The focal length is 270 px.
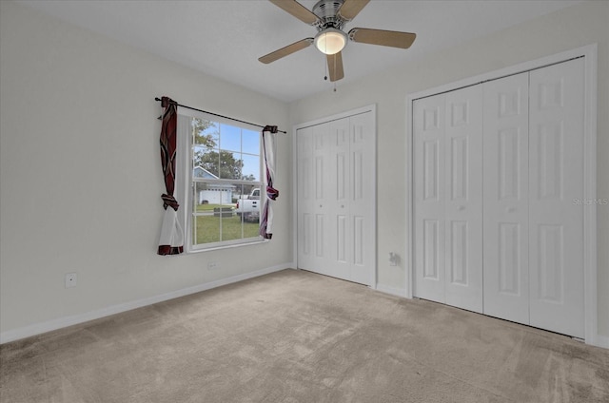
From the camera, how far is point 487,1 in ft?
7.18

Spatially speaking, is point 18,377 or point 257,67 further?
point 257,67

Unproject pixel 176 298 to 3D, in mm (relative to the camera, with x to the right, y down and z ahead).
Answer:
(-1455, 1108, 3111)

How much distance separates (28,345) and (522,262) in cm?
414

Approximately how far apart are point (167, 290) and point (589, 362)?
3.71 metres

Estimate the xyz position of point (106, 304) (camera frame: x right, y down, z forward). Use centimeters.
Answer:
(-192, 100, 265)

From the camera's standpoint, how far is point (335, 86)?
3467 mm

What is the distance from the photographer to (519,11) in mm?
2312

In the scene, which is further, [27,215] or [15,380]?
[27,215]

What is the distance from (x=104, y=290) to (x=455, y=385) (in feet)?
9.93

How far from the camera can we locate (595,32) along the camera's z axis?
2156 millimetres

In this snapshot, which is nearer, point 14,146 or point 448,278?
point 14,146

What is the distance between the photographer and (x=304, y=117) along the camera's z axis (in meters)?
4.27

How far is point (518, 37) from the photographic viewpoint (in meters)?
2.48

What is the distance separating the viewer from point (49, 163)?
7.72ft

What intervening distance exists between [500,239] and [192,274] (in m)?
3.32

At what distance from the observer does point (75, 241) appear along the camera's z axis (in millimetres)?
2480

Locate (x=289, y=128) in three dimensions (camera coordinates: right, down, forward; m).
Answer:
(-0.24, -1.19, 4.47)

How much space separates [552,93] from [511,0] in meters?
0.83

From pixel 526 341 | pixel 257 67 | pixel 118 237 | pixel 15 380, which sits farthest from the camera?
pixel 257 67

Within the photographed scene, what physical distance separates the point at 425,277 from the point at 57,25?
430cm

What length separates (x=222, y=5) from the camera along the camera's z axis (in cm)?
223

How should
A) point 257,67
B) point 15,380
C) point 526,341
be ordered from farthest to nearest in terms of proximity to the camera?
point 257,67 > point 526,341 > point 15,380
